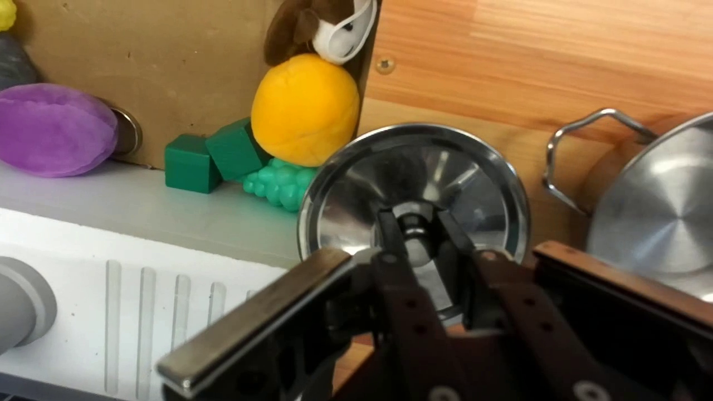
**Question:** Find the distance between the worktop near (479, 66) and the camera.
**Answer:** 16.9 centimeters

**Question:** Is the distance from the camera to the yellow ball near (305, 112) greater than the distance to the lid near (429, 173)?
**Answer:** yes

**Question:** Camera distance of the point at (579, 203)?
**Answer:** 17.8 centimeters

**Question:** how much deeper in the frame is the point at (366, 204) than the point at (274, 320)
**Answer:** 8.3 centimeters

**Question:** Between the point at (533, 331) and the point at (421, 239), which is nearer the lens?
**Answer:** the point at (533, 331)

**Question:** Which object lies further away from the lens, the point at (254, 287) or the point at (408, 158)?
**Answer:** the point at (254, 287)

